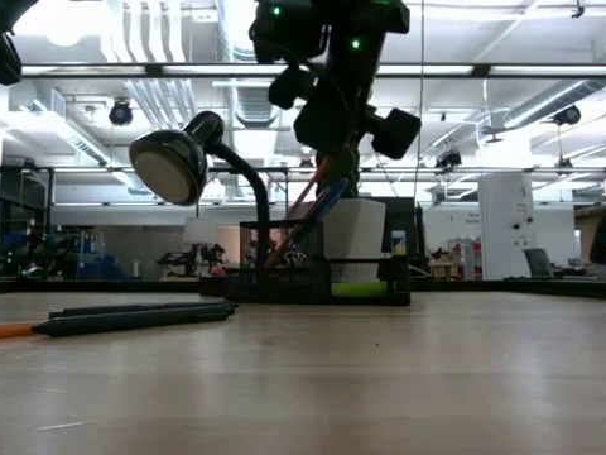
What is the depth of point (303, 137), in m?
0.458
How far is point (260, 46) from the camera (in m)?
0.427
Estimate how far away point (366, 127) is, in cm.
48.8
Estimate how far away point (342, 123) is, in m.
0.440
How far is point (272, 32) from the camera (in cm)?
41.3
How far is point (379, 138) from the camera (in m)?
0.469
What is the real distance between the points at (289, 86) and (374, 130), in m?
0.117
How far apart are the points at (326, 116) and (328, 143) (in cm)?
3.2
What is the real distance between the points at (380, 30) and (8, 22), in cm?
38.2
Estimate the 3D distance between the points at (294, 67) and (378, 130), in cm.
14.3
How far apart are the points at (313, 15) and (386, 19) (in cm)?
6.9
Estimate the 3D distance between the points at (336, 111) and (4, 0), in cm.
36.9
